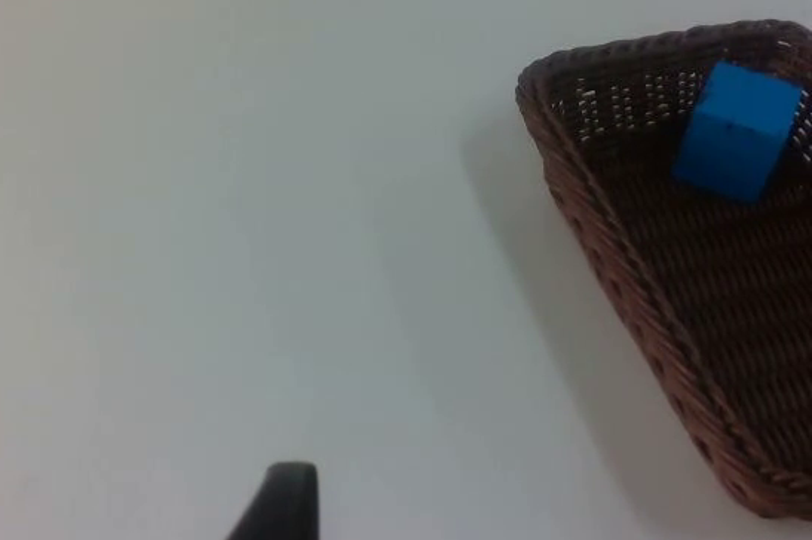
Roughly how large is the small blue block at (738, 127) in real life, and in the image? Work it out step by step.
Real span: about 6.8 cm
Opposite edges: (716, 191), (758, 74)
Span in the image = sqrt((758 - 716)^2 + (191 - 74)^2) = 124 px
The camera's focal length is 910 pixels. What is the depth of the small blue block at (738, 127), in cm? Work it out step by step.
Distance = focal length * real span / span in the image = 910 * 6.8 / 124 = 49.9 cm
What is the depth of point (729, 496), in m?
0.42
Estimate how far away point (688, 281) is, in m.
0.49
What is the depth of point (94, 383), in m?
0.47
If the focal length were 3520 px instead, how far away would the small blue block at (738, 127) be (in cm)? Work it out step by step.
Distance = focal length * real span / span in the image = 3520 * 6.8 / 124 = 193.0 cm
